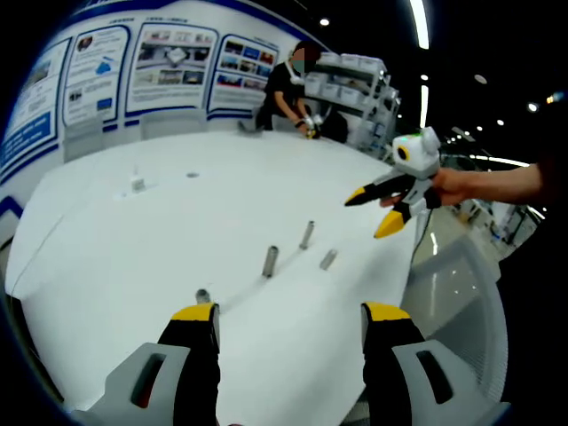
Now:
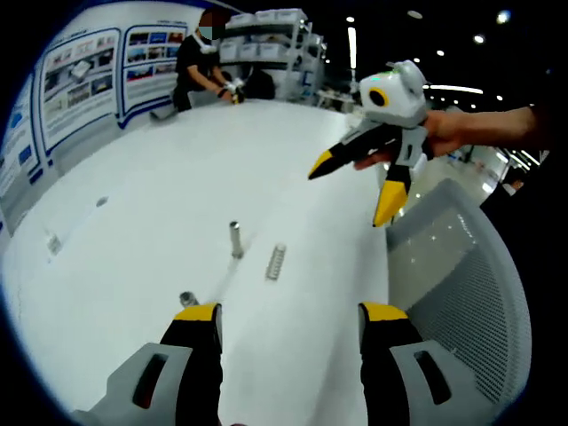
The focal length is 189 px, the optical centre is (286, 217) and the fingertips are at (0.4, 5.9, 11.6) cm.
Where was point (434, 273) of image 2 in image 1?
[440, 315]
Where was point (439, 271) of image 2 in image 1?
[445, 313]
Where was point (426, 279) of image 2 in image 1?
[433, 319]
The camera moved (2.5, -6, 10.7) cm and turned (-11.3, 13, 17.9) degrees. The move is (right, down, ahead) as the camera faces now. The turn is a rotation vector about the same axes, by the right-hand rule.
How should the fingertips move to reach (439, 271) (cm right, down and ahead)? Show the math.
Match in image 1: (445, 313)
Lens distortion: too large to triangulate
Depth ≈ 20.9 cm
Right of the camera ≈ 23.3 cm
Down from the camera ≈ 8.2 cm
Offset = (right, down, depth) - fingertips = (23.3, 8.2, 20.9) - (0.4, 5.9, 11.6) = (22.9, 2.3, 9.3) cm
If I closed now, would that point be between the fingertips? no
